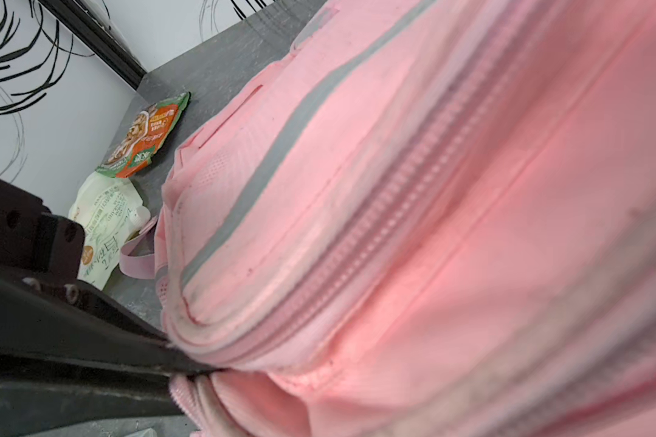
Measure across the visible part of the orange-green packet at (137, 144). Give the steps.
Real span ≈ 13.2 cm
Edges: (115, 176), (171, 98)
Apparent span = √((171 - 115)² + (176 - 98)²) = 96 px
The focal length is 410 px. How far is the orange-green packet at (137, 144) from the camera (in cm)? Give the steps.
Depth = focal length × real span / apparent span = 410 × 13.2 / 96 = 56.4 cm
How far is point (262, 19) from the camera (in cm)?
55.7
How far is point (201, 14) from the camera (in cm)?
65.6
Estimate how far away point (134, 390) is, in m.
0.120
